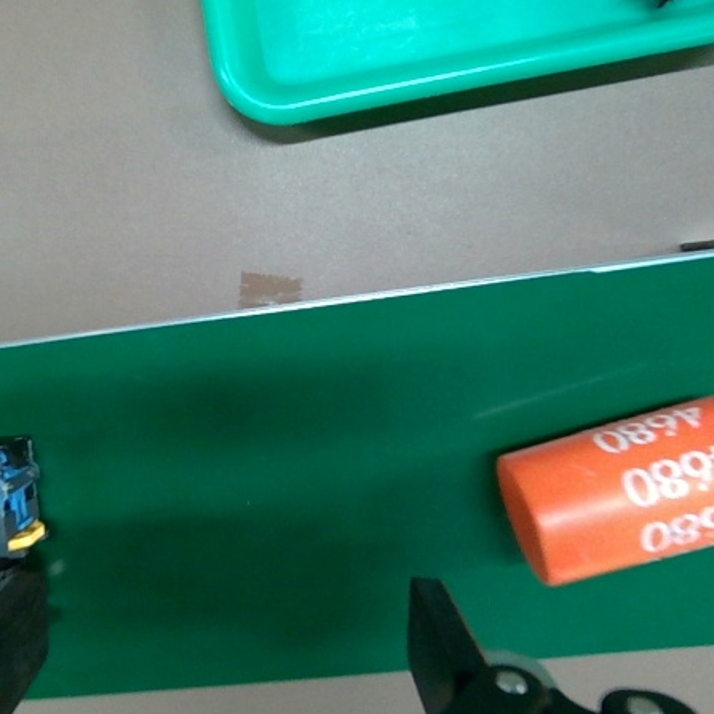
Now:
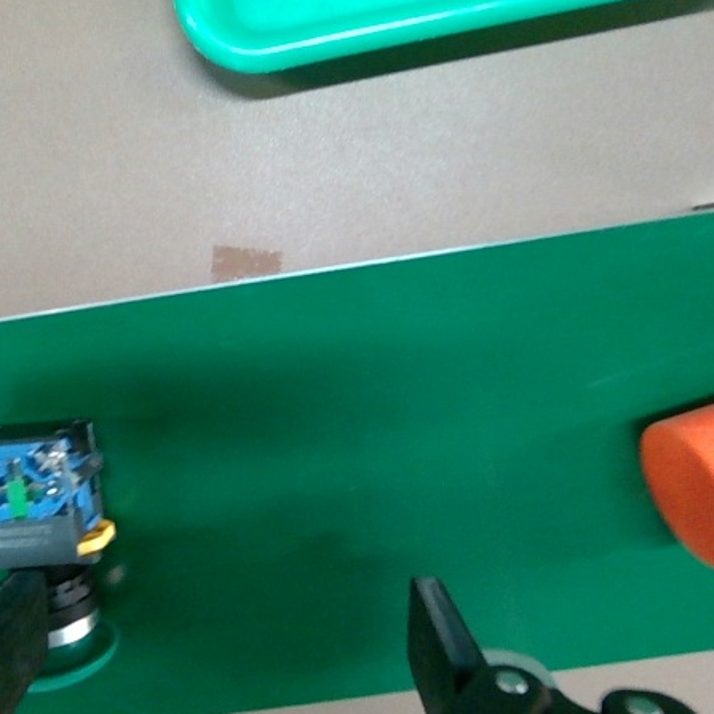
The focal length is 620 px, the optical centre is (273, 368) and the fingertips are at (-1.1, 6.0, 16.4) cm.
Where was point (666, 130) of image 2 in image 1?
[655, 174]
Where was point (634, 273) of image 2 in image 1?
[607, 311]
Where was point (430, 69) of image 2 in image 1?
[439, 119]
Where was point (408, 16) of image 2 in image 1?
[417, 76]
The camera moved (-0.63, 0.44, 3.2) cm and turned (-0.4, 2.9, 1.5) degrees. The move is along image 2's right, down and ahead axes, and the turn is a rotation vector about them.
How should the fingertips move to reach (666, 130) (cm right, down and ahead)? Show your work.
Same point in image 1: (655, 174)
Lens distortion: small
Without the rotation = (655, 174) rotated by (0.4, -2.9, -1.5) degrees = (609, 166)
Shift in x = 609 − 666 = -57 px
Pixels from centre = 609 − 273 = 336 px
Depth = (focal length × move right − pixels from centre × move ahead) ÷ shift = (620 × (-0.63) − 336 × 3.2) ÷ (-57) = (-390.6 − 1075.2) ÷ (-57) = -1465.8 ÷ (-57) = 25.7 cm
Right of the camera ≈ 16.5 cm
Down from the camera ≈ -10.1 cm
From the fingertips = (right, down, depth) − fingertips = (16.5, -10.1, 25.7) − (-1.1, 6.0, 16.4) = (17.6, -16.1, 9.3) cm
Between the fingers? no
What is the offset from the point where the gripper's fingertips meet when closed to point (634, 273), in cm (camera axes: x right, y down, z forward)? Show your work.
Same point in image 1: (607, 311)
Lens distortion: small
Without the rotation = (607, 311) rotated by (0.4, -2.9, -1.5) degrees = (566, 300)
Shift in x = 566 − 634 = -68 px
Pixels from centre = 566 − 273 = 293 px
Depth = (focal length × move right − pixels from centre × move ahead) ÷ shift = (620 × (-0.63) − 293 × 3.2) ÷ (-68) = (-390.6 − 937.6) ÷ (-68) = -1328.2 ÷ (-68) = 19.5 cm
Right of the camera = (x − centre x) × depth ÷ focal length = (634 − 273) × 19.5 ÷ 620 = 11.4 cm
Down from the camera = (y − centre y) × depth ÷ focal length = (273 − 368) × 19.5 ÷ 620 = -3.0 cm
From the fingertips = (right, down, depth) − fingertips = (11.4, -3.0, 19.5) − (-1.1, 6.0, 16.4) = (12.5, -9.0, 3.1) cm
Between the fingers? no
